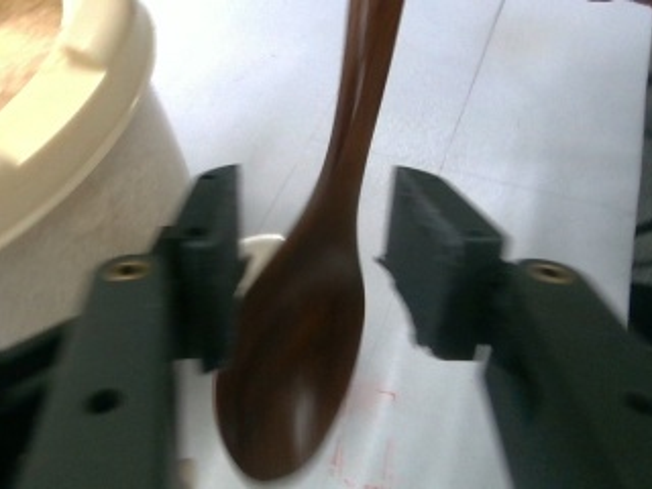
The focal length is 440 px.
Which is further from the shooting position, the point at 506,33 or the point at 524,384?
the point at 506,33

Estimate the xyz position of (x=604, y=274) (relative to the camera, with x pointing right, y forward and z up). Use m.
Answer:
(0.146, 0.247, -0.016)

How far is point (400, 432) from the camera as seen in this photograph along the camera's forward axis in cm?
21.1

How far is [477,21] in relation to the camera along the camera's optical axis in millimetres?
375

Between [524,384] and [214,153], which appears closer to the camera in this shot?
[524,384]

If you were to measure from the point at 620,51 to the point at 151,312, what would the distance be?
39.4 centimetres

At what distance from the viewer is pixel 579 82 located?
32.6 centimetres

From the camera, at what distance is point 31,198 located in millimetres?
124

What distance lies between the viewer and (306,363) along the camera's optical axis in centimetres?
13.3

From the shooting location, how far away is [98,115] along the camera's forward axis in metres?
0.137

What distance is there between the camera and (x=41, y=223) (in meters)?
0.140

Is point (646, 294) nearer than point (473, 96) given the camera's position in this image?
No

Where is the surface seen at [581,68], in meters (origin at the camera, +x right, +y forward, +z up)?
(0.183, 0.335, 0.127)

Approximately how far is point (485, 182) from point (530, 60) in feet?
0.416

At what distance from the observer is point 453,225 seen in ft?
0.289

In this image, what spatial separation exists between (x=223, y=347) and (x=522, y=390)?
0.179 ft

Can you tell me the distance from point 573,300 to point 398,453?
0.156 meters
